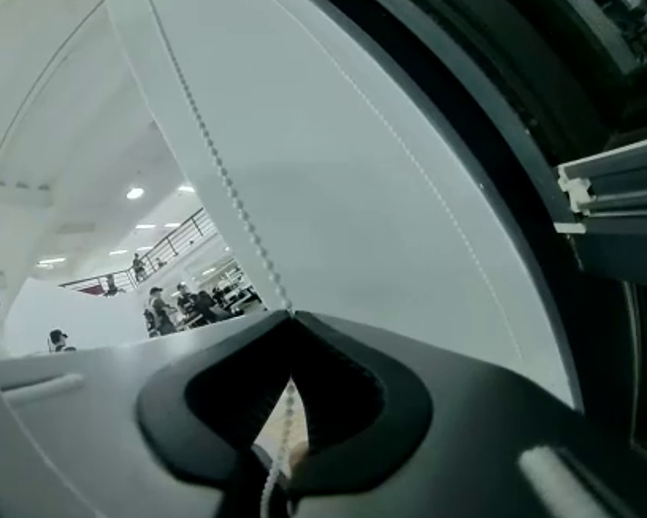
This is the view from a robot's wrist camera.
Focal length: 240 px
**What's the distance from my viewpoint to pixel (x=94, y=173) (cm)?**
The depth of pixel (x=94, y=173) is 138.9 centimeters.

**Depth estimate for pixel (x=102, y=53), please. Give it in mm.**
Measured from the camera, pixel (x=102, y=53) is 724 millimeters away.

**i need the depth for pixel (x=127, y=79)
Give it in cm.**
From the lens, pixel (x=127, y=79) is about 101.4 centimeters away.

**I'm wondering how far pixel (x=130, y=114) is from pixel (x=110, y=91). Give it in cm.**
As the crow flies, pixel (x=110, y=91) to pixel (x=130, y=114) is 25.1 centimeters.

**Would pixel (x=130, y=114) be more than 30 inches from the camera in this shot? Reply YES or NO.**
YES.

